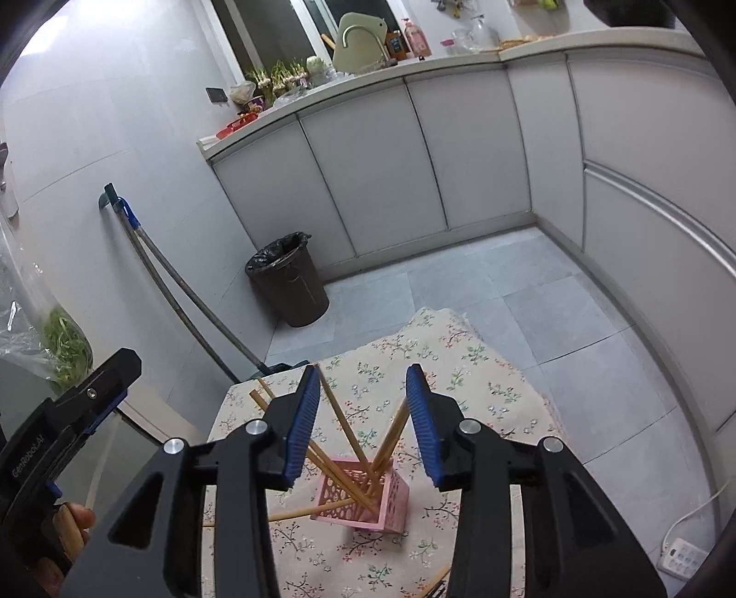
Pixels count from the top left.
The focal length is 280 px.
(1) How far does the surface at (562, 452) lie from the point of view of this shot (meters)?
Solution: It's roughly 0.058m from the lens.
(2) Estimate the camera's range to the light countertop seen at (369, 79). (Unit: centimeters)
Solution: I'd say 74.9cm.
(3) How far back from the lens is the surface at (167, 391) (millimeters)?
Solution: Its depth is about 554mm.
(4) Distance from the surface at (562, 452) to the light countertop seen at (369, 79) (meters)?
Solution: ~1.068m
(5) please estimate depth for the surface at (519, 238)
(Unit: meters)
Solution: The surface at (519, 238) sits about 1.070m away.
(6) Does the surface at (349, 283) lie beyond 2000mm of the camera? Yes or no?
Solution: no
